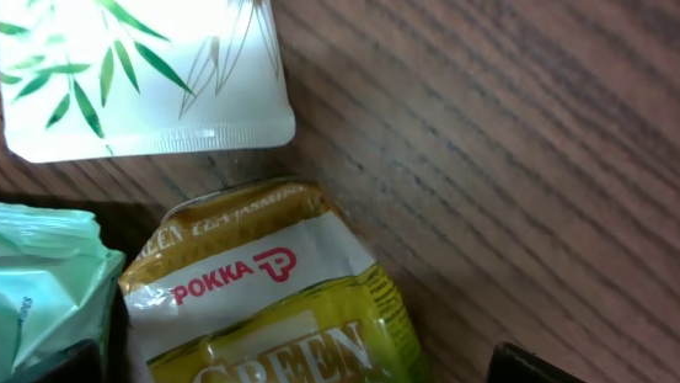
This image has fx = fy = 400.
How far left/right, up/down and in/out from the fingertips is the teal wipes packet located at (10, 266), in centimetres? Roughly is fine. I can touch the teal wipes packet located at (10, 266) with my fingertips by moving 7 cm to the left, 2 cm up and 1 cm forward.
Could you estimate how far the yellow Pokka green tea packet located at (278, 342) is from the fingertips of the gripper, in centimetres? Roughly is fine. The separation between the fingertips and the yellow Pokka green tea packet located at (278, 342) measures 1 cm.
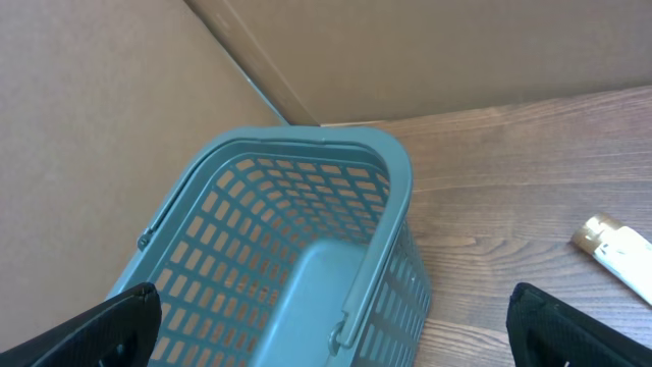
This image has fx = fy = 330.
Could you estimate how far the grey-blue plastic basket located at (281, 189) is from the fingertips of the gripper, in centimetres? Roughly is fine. The separation between the fingertips and the grey-blue plastic basket located at (281, 189) measures 39 cm.
